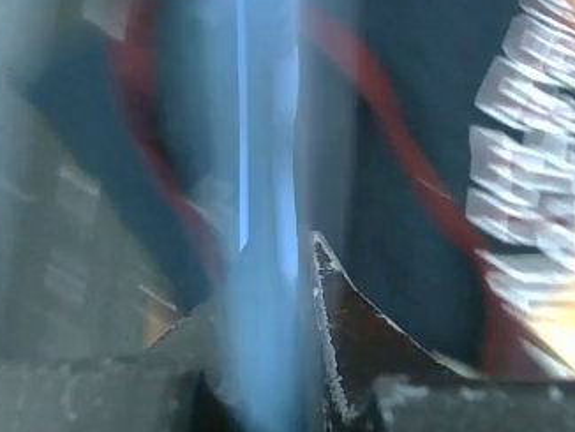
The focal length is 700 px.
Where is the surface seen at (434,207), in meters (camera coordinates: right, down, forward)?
(0.067, -0.004, 0.316)

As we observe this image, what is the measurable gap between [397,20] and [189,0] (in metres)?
0.13

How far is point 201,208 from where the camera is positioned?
38.3 cm

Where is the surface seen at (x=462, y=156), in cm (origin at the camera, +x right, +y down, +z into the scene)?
(8.5, -2.9, 33.4)

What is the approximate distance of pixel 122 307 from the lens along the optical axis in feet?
1.40

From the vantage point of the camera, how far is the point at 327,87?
1.133 feet

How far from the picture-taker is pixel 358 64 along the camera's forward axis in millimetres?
327

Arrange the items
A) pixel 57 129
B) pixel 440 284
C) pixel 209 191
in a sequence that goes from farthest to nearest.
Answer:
1. pixel 57 129
2. pixel 209 191
3. pixel 440 284

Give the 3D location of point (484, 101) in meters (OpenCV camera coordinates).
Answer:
(0.098, -0.057, 0.339)

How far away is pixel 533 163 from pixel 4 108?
32.4cm

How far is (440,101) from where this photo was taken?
32.4 centimetres

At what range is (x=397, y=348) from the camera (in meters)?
0.09

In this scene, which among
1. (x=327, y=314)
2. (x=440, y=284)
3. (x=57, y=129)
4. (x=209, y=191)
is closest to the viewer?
(x=327, y=314)

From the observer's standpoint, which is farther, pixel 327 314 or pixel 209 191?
pixel 209 191

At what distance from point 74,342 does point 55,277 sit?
41 millimetres

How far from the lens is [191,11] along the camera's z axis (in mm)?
383

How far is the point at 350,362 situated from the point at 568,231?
0.912 ft

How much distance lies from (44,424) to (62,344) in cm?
42.1

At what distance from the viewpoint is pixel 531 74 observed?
0.35 m

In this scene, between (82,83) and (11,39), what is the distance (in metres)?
0.07

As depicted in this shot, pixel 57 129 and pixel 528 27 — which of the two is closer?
pixel 528 27

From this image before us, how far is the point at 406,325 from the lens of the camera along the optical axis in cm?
33.3

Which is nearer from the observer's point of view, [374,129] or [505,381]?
[505,381]
